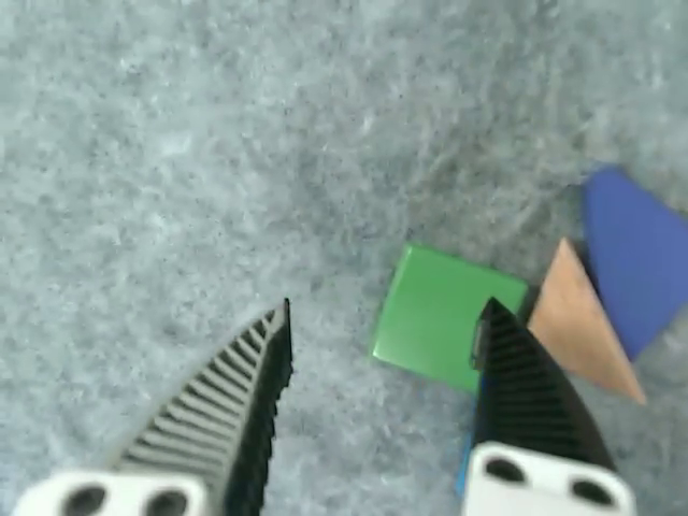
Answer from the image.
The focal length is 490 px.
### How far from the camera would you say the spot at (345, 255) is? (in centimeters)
It's roughly 13cm from the lens.

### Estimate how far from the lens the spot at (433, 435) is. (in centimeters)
About 14cm.

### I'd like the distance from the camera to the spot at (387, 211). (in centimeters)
13cm from the camera.

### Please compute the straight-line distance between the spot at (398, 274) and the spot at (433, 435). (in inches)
~2in

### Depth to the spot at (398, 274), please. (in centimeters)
12cm or so.

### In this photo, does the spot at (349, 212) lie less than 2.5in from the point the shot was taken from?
No.

